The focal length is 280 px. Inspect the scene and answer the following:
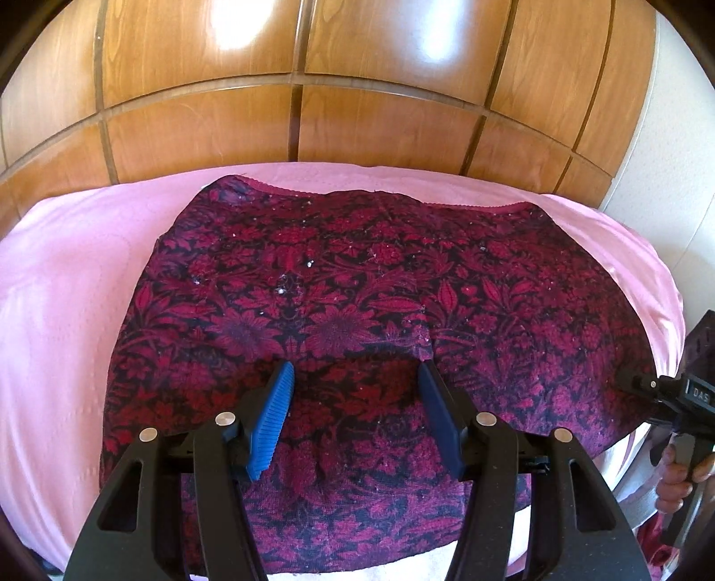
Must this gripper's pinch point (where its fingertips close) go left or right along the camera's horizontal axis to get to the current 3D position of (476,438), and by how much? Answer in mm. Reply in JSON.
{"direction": "right", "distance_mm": 35}

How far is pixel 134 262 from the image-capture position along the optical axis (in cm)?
20.0

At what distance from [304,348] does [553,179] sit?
2.800 feet

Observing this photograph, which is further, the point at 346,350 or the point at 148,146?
the point at 148,146

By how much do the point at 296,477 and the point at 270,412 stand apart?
30mm

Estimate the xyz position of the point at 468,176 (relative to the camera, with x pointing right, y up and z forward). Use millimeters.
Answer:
(260, 286, 563)

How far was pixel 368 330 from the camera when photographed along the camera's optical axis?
119mm

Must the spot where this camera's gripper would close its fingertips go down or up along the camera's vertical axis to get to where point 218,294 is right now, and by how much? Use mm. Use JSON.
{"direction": "up", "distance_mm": 37}

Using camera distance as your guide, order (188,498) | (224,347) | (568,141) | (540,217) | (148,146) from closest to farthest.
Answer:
(188,498) < (224,347) < (540,217) < (148,146) < (568,141)

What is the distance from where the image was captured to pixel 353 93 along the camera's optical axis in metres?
0.382

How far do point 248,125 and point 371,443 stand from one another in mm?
502

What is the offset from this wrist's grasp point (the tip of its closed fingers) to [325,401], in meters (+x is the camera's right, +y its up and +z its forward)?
(-0.012, -0.006, -0.028)

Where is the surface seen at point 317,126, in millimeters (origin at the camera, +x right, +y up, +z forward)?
(-71, 308, 420)

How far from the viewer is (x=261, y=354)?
0.362 ft

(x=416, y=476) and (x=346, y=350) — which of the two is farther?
(x=346, y=350)

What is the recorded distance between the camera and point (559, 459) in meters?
0.049

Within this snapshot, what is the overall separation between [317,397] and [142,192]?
1.384 ft

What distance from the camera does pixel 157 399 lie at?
0.088 m

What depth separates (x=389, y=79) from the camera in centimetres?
37.1

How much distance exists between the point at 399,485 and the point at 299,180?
379 mm

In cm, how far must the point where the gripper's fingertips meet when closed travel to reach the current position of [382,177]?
36.6

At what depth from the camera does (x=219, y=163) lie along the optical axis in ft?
1.382

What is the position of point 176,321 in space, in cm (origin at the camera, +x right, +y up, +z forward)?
(-8.7, -1.1, 11.1)

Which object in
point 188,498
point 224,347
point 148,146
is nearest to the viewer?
point 188,498

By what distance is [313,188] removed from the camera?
34.6cm

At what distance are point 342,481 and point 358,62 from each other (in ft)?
1.735
